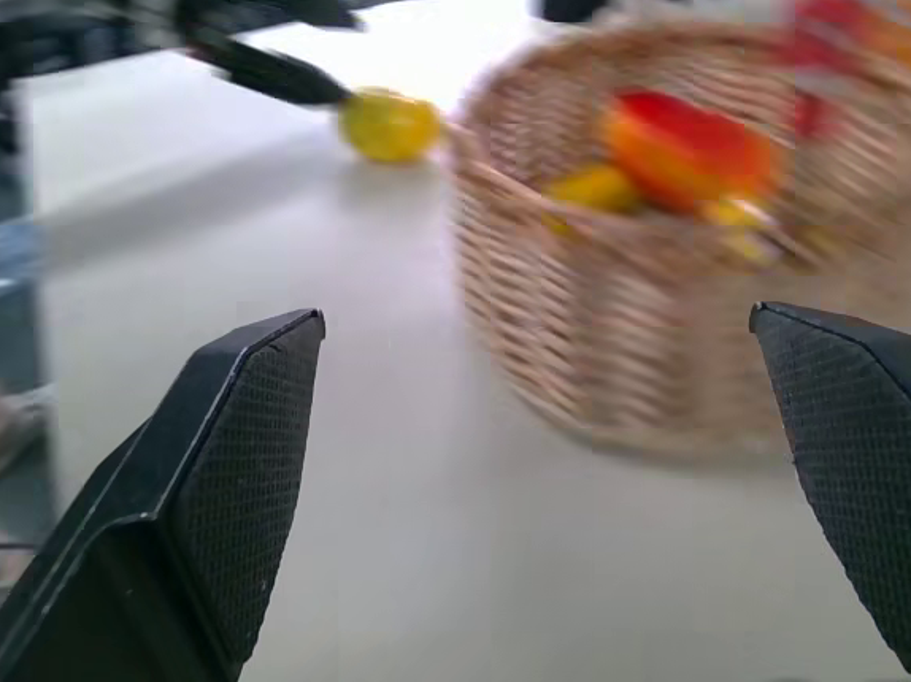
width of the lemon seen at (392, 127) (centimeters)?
about 4.4 centimeters

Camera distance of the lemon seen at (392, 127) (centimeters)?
about 39.8 centimeters

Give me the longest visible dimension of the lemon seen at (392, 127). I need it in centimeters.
about 6.2 centimeters

